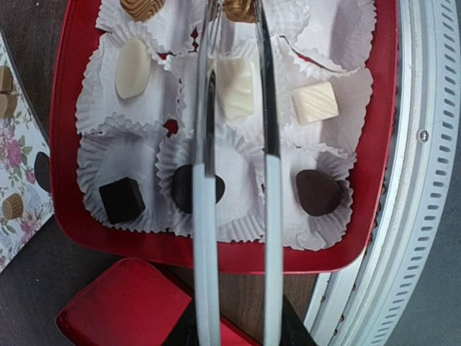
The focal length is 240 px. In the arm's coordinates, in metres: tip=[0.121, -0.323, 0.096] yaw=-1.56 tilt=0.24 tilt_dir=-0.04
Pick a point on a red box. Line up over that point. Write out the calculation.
Red box: at (243, 259)
Going straight down, the gripper lands at: (238, 266)
Offset right in the image ≈ 0.003 m
Offset up in the image ≈ 0.001 m
Image right, in the arm's axes = (cos(yaw), sin(yaw)) = (cos(-1.56), sin(-1.56)) = (0.011, -1.000)
Image up, in the arm's axes = (-sin(yaw), cos(yaw)) = (1.000, 0.011)
Move = offset right · image right + offset up · image up = 0.003 · (0.011, -1.000) + 0.001 · (1.000, 0.011) = (0.001, -0.003) m
Target = tip + move = (0.121, -0.323) + (0.001, -0.003) = (0.122, -0.326) m
Distance to move = √(0.001² + (-0.003)²) = 0.003 m
Lined up already (within 0.02 m)? 0.003 < 0.02, so yes
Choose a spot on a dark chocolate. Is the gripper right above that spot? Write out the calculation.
Dark chocolate: at (120, 196)
Going straight down, the gripper lands at: (238, 266)
Offset right in the image ≈ -0.079 m
Offset up in the image ≈ 0.031 m
Image right, in the arm's axes = (cos(yaw), sin(yaw)) = (cos(-1.56), sin(-1.56)) = (0.011, -1.000)
Image up, in the arm's axes = (-sin(yaw), cos(yaw)) = (1.000, 0.011)
Move = offset right · image right + offset up · image up = -0.079 · (0.011, -1.000) + 0.031 · (1.000, 0.011) = (0.030, 0.079) m
Target = tip + move = (0.121, -0.323) + (0.030, 0.079) = (0.151, -0.244) m
Distance to move = √(0.030² + 0.079²) = 0.085 m
Lined up (within 0.02 m)? 0.085 ≥ 0.02, so no
